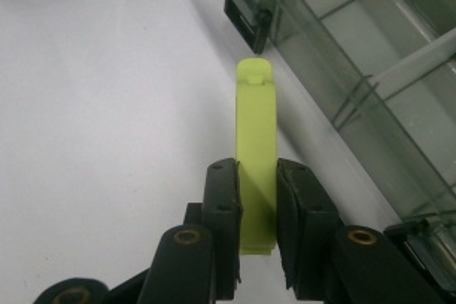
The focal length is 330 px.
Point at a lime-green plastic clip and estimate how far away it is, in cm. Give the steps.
Pixel: (255, 102)
Opposite edges: (256, 58), (256, 254)
Span in the image = 254 - 58 = 196 px
True span: about 6.8 cm
Depth = focal length * true span / span in the image = 330 * 6.8 / 196 = 11.4 cm
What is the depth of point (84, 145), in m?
0.14
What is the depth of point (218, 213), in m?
0.07
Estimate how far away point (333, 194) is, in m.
0.14
